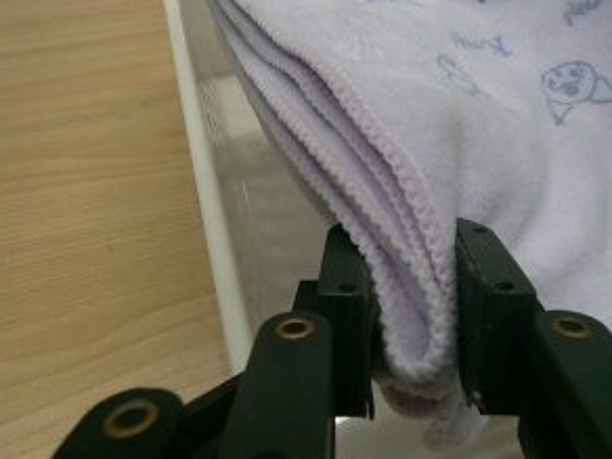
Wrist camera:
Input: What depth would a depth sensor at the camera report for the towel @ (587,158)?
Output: 0.144 m.
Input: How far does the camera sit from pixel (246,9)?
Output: 0.119 m.
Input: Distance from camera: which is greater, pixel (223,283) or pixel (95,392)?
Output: Pixel (95,392).
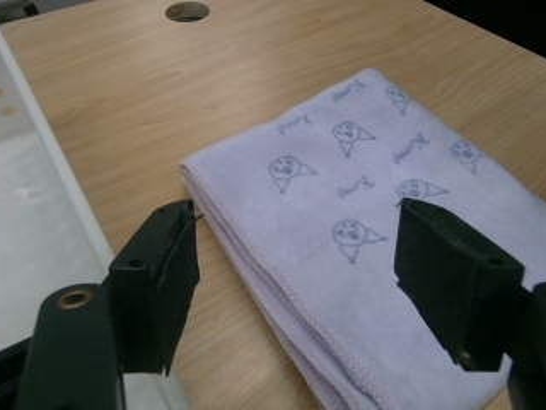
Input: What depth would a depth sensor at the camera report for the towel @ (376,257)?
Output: 0.198 m.
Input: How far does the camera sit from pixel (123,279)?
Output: 0.067 m.
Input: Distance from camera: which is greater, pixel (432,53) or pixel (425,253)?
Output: Pixel (432,53).
